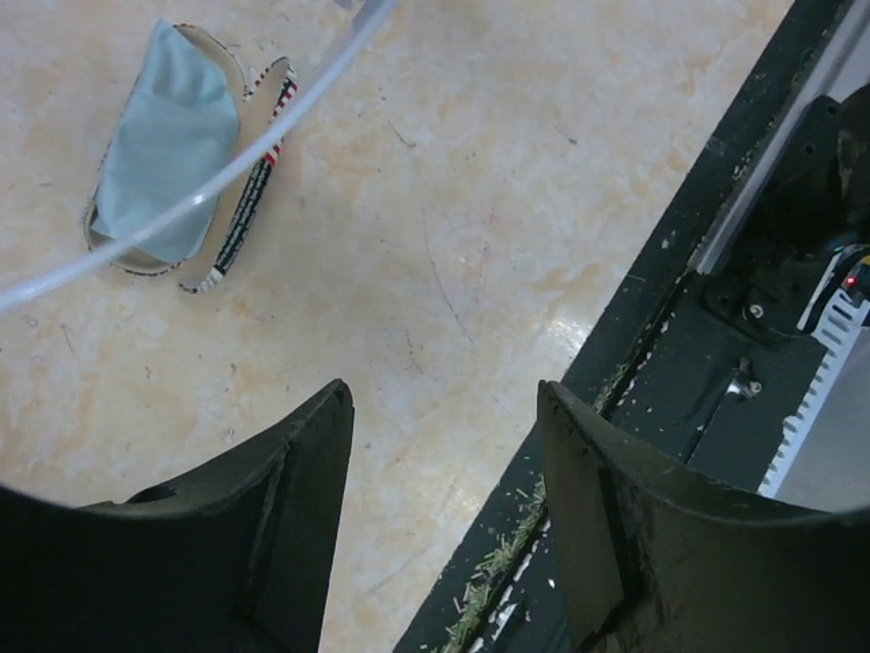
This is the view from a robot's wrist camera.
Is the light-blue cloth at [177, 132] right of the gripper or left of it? left
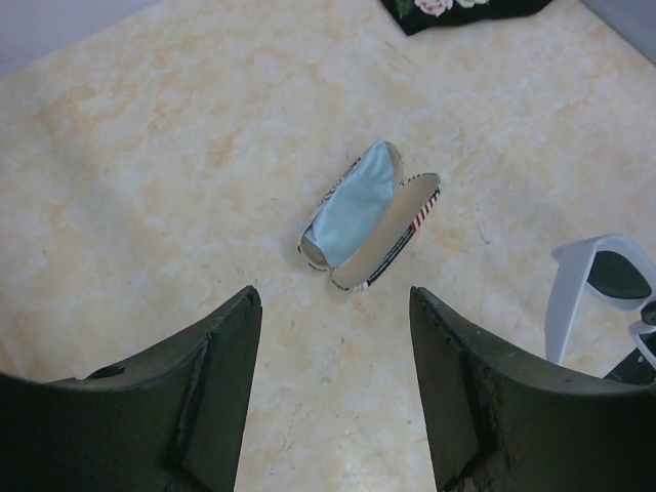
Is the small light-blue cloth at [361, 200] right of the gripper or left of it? right
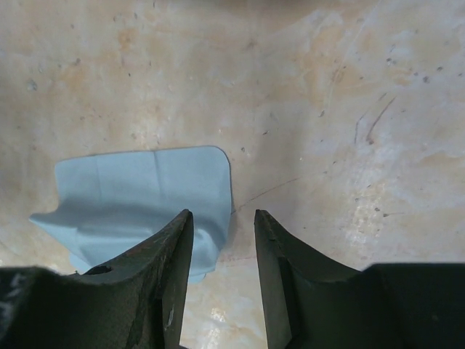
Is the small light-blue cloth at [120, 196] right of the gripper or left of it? left
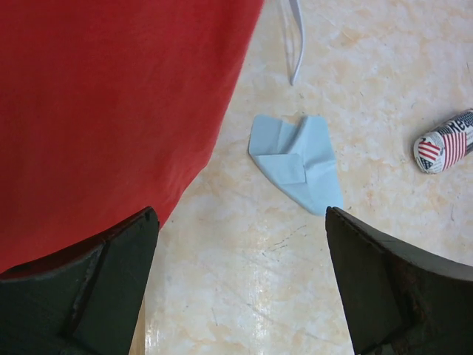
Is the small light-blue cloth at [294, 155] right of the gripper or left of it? right
